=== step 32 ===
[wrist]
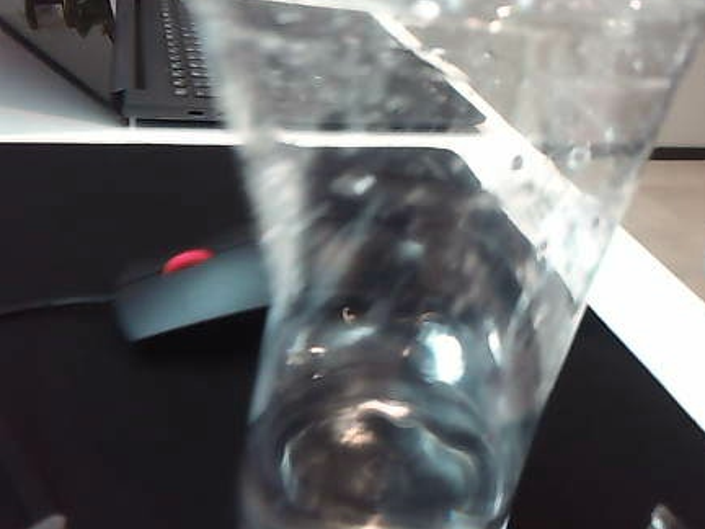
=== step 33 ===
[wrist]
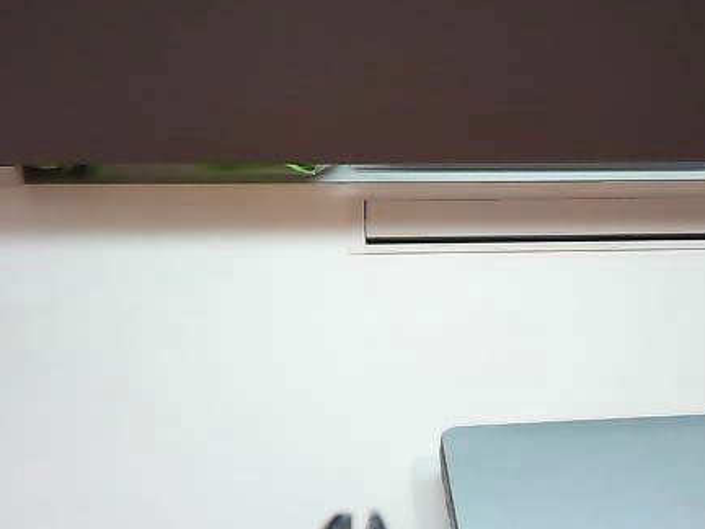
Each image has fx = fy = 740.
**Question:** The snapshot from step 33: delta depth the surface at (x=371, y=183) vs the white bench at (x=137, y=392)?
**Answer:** roughly 282 millimetres

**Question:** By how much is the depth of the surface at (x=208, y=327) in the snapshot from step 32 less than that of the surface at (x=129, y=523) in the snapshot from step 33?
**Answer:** 76 millimetres

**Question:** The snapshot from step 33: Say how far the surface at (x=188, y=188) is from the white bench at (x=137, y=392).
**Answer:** roughly 307 millimetres

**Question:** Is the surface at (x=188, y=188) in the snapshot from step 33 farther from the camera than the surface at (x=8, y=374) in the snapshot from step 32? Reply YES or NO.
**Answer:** YES

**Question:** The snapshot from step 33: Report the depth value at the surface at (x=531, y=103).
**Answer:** roughly 658 millimetres

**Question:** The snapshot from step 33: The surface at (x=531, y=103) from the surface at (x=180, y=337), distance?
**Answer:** roughly 380 millimetres

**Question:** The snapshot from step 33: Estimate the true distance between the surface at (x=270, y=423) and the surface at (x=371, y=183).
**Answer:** roughly 352 millimetres

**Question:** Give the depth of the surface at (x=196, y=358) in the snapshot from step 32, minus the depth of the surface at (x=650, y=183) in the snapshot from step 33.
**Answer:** -443 millimetres

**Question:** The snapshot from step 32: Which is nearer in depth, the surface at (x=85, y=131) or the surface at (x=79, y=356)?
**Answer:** the surface at (x=79, y=356)

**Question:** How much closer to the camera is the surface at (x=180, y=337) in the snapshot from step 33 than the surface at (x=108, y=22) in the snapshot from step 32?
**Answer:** 95 millimetres

